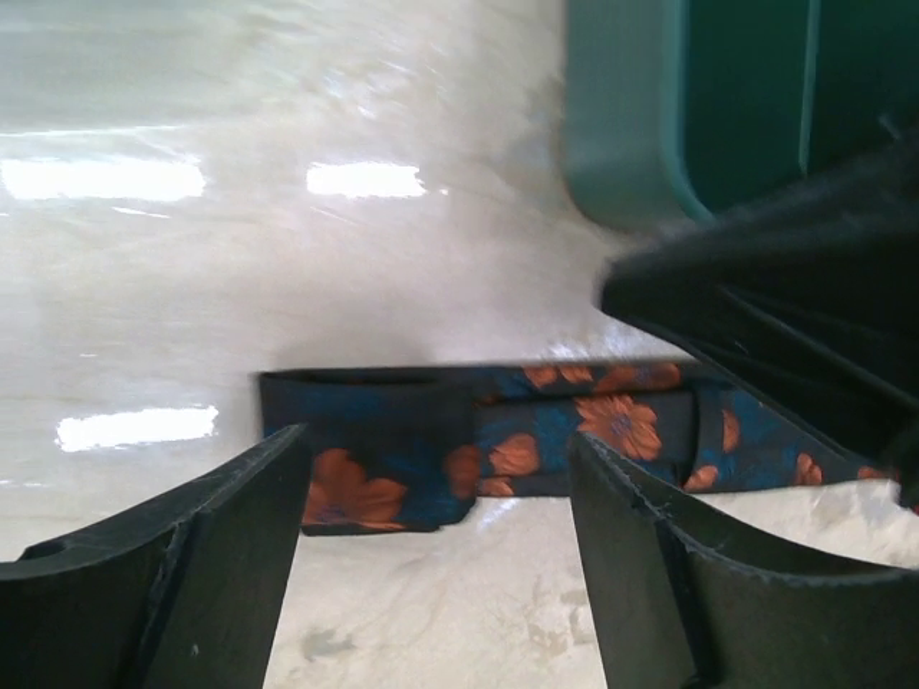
Q1. How far away along the pointing direction is the green compartment tray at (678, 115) from the gripper fingertips?
A1. 6.4 cm

Q2. The gripper must shift which way to line up with the green compartment tray, left or right?
A2. Right

Q3. How far does the TCP still need to travel forward to reach the level of the fabric at (412, 444)?
A3. 1.8 cm

